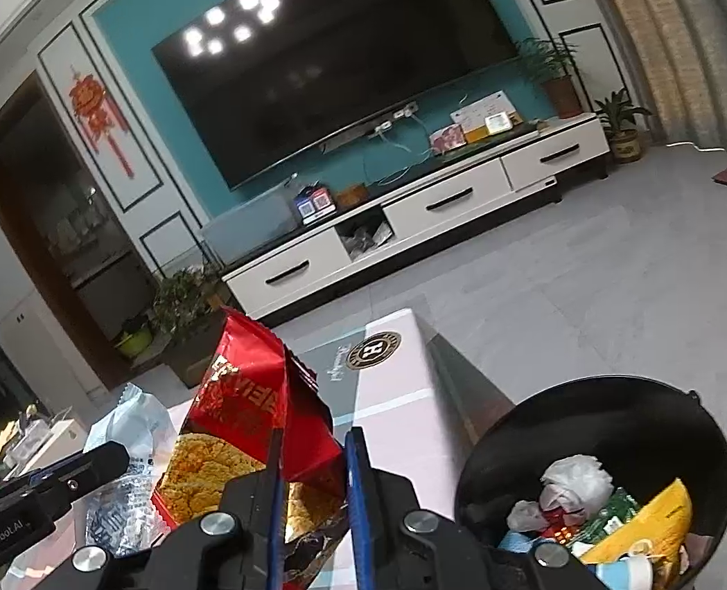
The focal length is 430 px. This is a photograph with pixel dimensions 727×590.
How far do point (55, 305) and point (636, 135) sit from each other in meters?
3.88

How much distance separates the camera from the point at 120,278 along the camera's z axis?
3444mm

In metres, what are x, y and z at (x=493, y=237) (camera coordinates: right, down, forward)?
(0.603, -0.274, 1.915)

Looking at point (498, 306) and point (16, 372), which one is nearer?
point (498, 306)

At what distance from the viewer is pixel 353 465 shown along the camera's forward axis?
0.10 metres

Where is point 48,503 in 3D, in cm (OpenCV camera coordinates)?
(-12.7, 8.3, 12.3)

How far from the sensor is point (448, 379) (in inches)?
26.29

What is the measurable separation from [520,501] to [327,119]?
6.560ft

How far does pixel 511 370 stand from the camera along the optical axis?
1.08m

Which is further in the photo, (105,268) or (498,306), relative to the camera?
(105,268)

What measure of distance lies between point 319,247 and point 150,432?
1.82 meters

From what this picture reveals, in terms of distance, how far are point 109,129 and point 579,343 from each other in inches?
97.21

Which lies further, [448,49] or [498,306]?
[448,49]

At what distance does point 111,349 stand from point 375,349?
3.06 m

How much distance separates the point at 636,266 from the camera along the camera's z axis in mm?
1179

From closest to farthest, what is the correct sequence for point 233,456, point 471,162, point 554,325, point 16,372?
point 233,456 → point 554,325 → point 471,162 → point 16,372

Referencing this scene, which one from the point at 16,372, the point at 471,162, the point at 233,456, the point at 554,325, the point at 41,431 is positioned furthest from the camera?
the point at 16,372

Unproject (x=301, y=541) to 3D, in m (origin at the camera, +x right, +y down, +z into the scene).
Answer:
(-0.016, 0.069, 0.105)

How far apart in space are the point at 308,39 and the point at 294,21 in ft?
0.41

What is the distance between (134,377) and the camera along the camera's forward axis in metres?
2.80

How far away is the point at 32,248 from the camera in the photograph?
2.41 metres

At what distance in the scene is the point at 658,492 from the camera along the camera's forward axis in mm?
288

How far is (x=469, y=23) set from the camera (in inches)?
72.21
